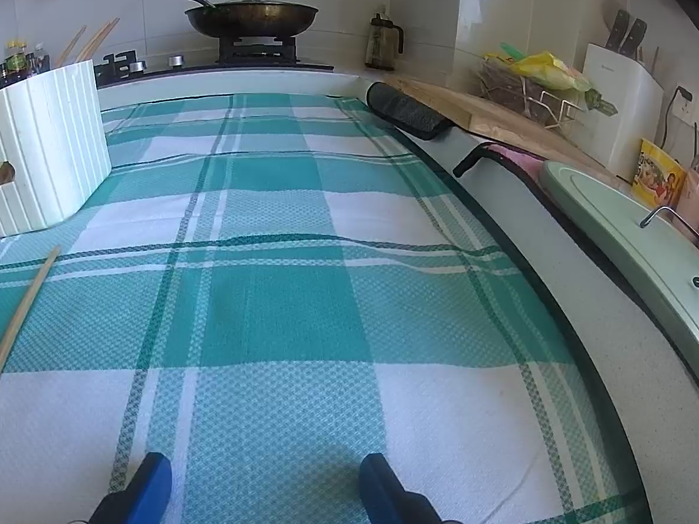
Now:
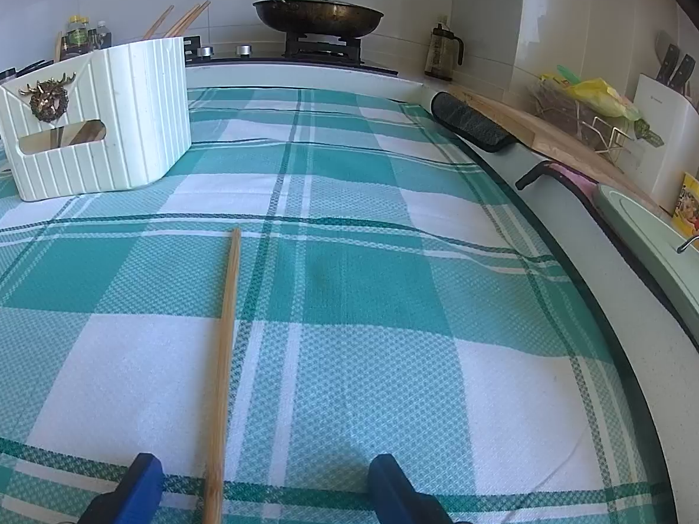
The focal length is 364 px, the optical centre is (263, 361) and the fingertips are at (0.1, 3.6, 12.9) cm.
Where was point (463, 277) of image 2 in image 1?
[390, 286]
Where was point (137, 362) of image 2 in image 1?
[39, 423]
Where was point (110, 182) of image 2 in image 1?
[26, 223]
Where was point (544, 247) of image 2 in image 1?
[488, 238]
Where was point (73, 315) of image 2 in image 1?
out of view
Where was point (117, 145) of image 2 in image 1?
[27, 185]
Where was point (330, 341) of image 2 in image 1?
[228, 384]
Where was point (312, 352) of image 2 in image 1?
[208, 399]
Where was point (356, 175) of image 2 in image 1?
[277, 184]
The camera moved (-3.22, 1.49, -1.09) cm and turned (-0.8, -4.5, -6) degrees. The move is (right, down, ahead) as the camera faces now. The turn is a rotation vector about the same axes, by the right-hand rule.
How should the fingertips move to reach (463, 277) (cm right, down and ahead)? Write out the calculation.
Same point in image 1: (390, 286)
Lens distortion: too large to triangulate
Estimated depth ≈ 18.5 cm
Right of the camera ≈ 11.6 cm
Down from the camera ≈ -4.9 cm
Offset = (right, down, depth) - fingertips = (11.6, -4.9, 18.5) - (0.1, 3.6, 12.9) = (11.5, -8.5, 5.6) cm
Between the fingers? no
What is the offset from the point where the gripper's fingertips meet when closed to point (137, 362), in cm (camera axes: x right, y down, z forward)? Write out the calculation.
Same point in image 1: (39, 423)
Lens distortion: too large to triangulate
Estimated depth ≈ 14.8 cm
Right of the camera ≈ -5.3 cm
Down from the camera ≈ 0.0 cm
Offset = (right, down, depth) - fingertips = (-5.3, 0.0, 14.8) - (0.1, 3.6, 12.9) = (-5.4, -3.6, 1.9) cm
Between the fingers? no
